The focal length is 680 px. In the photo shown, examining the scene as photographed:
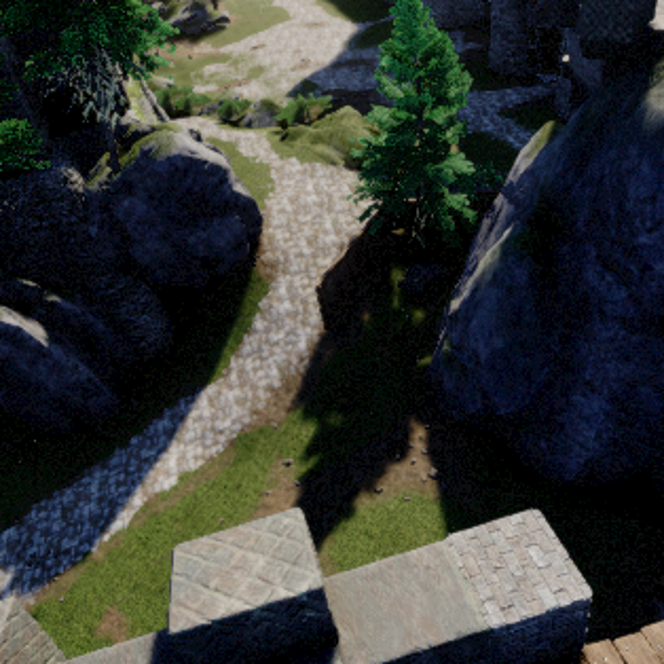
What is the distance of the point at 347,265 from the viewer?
84.7 ft

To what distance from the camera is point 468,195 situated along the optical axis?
1058 inches

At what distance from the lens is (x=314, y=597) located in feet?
18.8

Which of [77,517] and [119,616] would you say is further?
[77,517]

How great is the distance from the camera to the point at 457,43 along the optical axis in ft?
156

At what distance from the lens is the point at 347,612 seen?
6538mm

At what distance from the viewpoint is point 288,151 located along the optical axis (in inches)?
1306

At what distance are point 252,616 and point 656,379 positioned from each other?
46.7ft

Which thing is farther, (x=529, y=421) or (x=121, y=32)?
(x=529, y=421)

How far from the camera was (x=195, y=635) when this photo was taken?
5616 millimetres

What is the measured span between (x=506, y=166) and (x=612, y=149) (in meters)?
15.9

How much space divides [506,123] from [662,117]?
21.7 m

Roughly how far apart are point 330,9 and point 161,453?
48044 millimetres

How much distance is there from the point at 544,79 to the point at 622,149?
84.5 feet

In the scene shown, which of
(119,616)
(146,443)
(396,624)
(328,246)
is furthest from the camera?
(328,246)

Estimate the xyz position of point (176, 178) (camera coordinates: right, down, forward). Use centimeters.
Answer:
(-540, -529, 2264)

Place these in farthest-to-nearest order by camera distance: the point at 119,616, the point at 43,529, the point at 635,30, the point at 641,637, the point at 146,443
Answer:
the point at 146,443 → the point at 43,529 → the point at 119,616 → the point at 635,30 → the point at 641,637

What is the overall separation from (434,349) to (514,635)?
1890 centimetres

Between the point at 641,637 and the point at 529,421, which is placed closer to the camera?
the point at 641,637

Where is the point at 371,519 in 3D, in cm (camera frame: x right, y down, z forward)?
(103, 539, 2001)

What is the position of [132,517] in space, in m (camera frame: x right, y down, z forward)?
(-6.52, 5.93, 21.46)

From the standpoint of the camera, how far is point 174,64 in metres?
52.6

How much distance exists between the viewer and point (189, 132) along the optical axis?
91.5ft
